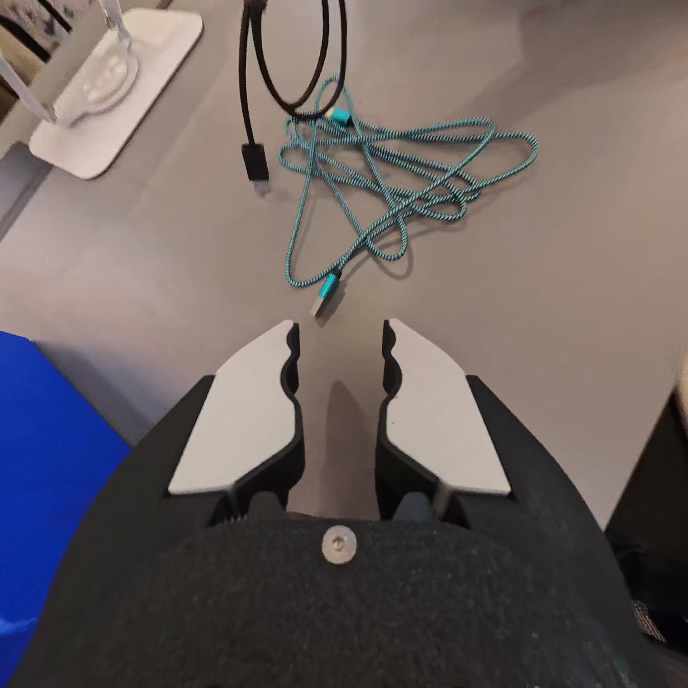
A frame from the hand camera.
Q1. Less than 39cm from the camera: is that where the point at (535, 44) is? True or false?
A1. true

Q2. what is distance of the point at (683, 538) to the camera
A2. approx. 21cm

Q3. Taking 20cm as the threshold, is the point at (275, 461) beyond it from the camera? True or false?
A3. false

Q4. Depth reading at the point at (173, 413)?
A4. approx. 8cm

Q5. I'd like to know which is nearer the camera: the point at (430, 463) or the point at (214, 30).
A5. the point at (430, 463)

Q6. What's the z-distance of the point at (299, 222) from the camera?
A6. approx. 22cm

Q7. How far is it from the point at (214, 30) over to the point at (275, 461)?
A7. approx. 46cm

